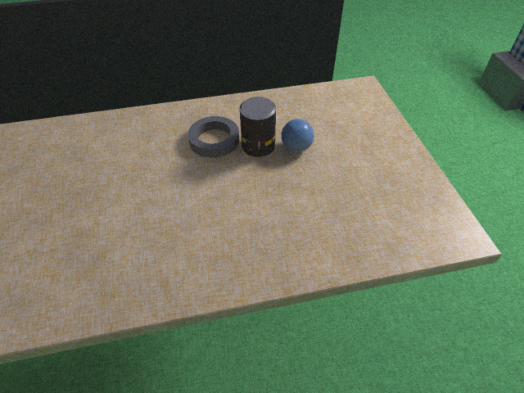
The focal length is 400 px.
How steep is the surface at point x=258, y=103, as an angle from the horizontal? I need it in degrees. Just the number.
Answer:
0
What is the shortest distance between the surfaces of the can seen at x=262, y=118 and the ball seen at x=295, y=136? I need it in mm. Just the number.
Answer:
12
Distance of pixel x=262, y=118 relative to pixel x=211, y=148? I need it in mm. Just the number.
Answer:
137
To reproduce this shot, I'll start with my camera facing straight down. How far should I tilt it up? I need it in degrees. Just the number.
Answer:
41
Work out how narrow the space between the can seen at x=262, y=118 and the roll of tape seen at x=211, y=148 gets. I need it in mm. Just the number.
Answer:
9
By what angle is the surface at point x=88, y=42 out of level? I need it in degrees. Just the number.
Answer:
90
